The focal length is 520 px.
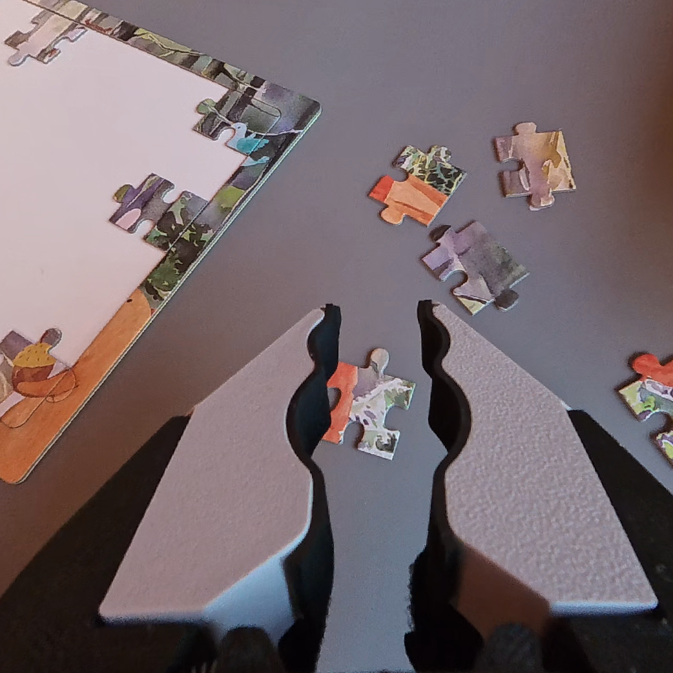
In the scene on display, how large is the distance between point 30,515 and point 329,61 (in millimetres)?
249

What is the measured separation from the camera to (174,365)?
221mm

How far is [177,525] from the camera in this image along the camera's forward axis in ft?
0.249

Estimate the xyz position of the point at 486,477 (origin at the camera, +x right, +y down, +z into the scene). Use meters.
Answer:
(0.024, 0.022, 0.078)

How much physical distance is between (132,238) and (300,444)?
0.617ft

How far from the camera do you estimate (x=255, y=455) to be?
0.285ft

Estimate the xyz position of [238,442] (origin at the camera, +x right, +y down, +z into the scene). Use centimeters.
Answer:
(-1.6, 1.9, 9.0)

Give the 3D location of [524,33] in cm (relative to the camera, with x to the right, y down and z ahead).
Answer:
(9.9, -15.6, 26.8)

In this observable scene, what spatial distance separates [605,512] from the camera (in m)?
0.071

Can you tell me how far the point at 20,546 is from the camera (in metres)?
0.200

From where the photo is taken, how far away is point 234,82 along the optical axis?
28.1 cm

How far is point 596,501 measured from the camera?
73mm

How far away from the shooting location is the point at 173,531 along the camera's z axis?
7.5 centimetres

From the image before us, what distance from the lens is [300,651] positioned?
0.171m
